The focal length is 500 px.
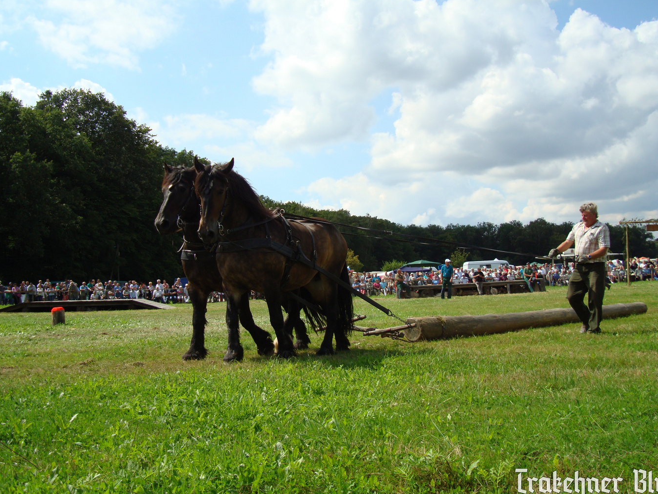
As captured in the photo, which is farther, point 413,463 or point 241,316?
point 241,316

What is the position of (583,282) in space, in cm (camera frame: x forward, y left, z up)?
(837, -422, -59)

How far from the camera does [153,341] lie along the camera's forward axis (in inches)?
362

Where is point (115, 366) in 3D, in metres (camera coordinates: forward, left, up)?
(6.43, 2.72, -1.52)

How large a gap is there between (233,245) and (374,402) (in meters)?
3.20

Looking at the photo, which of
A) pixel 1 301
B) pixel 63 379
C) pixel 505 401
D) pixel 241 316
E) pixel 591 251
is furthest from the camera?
pixel 1 301

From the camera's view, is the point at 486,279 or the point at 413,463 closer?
the point at 413,463

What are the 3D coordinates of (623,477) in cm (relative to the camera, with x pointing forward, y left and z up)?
(247, -144, -112)

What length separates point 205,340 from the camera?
901cm

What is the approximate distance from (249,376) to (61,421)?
1897mm

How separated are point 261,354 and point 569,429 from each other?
4.70 metres

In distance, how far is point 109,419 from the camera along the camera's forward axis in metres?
3.62

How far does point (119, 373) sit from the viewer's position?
19.1 ft

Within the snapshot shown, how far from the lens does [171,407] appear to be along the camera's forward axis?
386 cm

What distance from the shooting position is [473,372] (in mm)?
4931

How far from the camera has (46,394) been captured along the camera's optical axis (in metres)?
4.46

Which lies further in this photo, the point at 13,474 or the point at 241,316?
the point at 241,316

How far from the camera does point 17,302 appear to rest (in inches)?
1308

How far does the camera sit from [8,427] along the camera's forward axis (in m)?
3.41

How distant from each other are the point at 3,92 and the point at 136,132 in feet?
37.4

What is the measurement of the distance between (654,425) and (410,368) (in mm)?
2462

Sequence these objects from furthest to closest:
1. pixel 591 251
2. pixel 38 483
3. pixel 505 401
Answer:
pixel 591 251 > pixel 505 401 > pixel 38 483

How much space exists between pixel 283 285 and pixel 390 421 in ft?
12.4
